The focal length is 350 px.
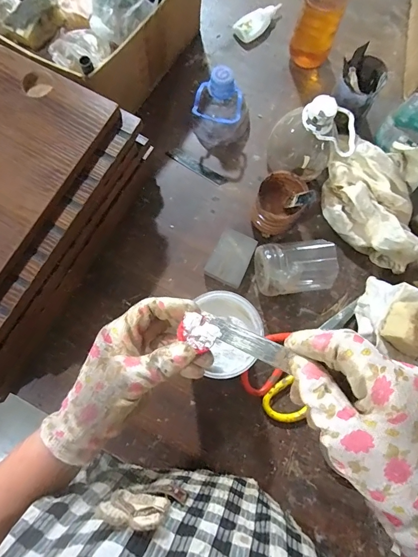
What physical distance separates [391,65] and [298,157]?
0.264 metres

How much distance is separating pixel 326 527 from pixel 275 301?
0.282 metres

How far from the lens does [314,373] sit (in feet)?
0.737

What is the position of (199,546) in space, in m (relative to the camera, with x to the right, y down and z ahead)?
(-0.006, 0.173, 0.223)

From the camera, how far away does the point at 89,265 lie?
48.2 cm

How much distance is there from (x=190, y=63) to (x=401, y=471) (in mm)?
590

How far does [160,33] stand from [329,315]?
0.438m

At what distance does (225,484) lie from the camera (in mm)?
312

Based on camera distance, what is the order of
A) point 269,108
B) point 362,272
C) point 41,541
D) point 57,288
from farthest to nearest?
point 269,108 > point 362,272 > point 57,288 > point 41,541

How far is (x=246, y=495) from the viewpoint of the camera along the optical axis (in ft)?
0.988

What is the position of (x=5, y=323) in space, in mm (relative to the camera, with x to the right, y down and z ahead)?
(-205, 46, 349)

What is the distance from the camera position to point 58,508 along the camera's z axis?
25.1 cm

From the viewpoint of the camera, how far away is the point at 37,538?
0.226 metres

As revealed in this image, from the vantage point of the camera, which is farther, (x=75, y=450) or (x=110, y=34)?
(x=110, y=34)

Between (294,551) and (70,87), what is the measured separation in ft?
1.540

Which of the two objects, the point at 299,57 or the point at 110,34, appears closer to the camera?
the point at 110,34

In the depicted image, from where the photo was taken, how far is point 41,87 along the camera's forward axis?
384 millimetres

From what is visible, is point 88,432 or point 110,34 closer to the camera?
point 88,432

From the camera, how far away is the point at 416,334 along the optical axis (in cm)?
36.8

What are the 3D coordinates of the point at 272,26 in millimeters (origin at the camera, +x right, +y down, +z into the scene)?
(103, -409, 562)

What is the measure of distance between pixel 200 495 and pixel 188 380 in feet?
0.586

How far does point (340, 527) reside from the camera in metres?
0.419

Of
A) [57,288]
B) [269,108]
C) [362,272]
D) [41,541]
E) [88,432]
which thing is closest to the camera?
[41,541]
